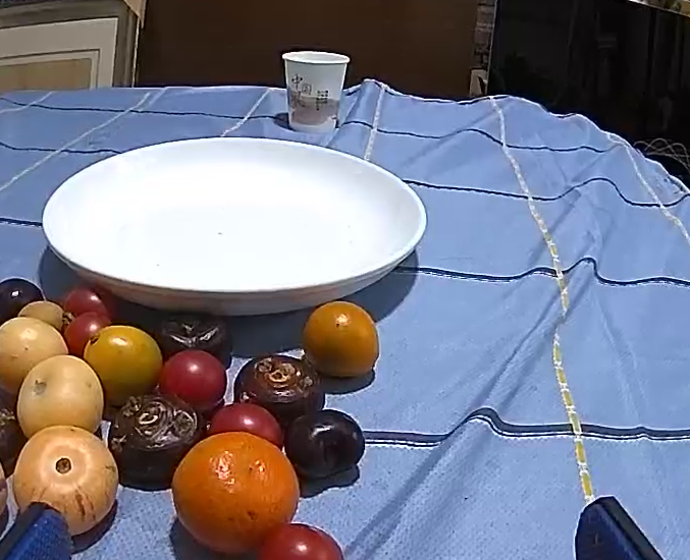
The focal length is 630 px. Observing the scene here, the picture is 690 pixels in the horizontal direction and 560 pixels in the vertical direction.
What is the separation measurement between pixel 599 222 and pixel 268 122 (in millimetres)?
395

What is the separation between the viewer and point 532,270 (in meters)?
0.428

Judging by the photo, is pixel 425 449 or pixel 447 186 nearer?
pixel 425 449

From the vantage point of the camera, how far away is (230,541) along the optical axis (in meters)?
0.202

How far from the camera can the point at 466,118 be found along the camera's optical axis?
772 millimetres

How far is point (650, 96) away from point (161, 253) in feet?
4.541

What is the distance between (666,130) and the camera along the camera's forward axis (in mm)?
1411

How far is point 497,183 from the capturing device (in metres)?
0.594

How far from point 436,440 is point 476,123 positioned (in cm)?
54.4

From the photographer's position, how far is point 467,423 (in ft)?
0.937

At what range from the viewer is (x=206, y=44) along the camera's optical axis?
1468mm

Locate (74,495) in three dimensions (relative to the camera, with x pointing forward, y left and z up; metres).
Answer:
(0.205, 0.099, -0.078)

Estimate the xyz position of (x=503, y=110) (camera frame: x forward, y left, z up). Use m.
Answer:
(0.791, -0.209, 0.226)

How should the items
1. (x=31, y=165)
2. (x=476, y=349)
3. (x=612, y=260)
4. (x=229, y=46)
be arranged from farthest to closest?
(x=229, y=46) > (x=31, y=165) > (x=612, y=260) > (x=476, y=349)

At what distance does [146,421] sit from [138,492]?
0.099 ft

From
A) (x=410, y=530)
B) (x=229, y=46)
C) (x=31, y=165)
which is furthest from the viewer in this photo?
(x=229, y=46)

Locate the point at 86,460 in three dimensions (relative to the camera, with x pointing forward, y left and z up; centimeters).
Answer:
(21.7, 9.8, -6.7)

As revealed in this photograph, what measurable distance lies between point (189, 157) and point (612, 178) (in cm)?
42.4

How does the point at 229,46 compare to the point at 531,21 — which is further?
the point at 229,46

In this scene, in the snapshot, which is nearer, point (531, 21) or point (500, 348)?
point (500, 348)

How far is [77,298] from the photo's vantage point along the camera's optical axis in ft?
1.054

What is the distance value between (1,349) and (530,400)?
10.39 inches

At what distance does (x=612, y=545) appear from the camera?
9.2 cm
